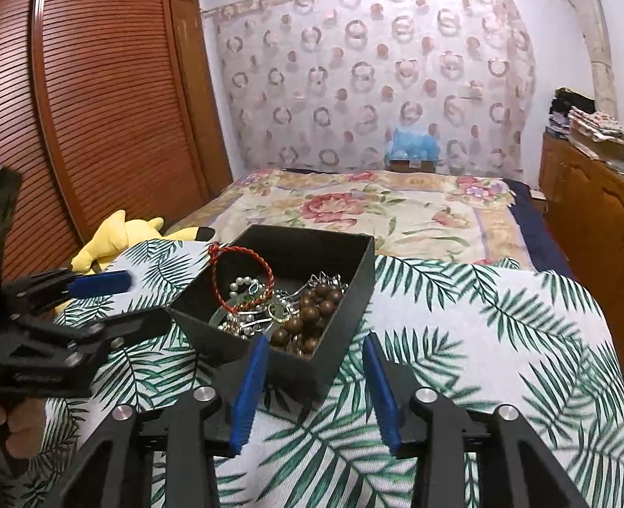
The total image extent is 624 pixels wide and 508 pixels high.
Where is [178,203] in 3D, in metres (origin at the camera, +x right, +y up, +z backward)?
(-0.625, 0.243, -1.209)

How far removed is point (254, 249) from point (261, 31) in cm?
215.3

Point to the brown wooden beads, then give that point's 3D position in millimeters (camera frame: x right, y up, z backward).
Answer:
(312,315), at (0, -44, -201)

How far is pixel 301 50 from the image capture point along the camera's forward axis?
1.636m

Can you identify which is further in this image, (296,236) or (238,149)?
(238,149)

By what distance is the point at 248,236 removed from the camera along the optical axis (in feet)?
0.908

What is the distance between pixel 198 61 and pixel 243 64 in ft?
1.217

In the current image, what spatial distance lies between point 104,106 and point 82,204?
384 mm

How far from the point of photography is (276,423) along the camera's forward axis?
0.167 meters

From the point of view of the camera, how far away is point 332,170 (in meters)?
2.097

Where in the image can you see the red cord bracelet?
[243,278]

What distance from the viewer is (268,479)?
0.133m

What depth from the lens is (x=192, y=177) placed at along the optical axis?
1.274m

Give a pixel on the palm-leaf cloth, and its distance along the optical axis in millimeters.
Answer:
(477, 329), 201 millimeters

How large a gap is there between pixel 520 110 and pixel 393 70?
907mm

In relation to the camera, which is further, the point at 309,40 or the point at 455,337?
the point at 309,40

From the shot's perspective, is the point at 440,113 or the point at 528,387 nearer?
the point at 528,387

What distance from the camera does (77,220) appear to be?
28.58 inches

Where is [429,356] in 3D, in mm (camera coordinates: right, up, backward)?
(89, -77, -191)

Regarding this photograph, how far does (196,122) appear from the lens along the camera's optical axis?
4.053 feet
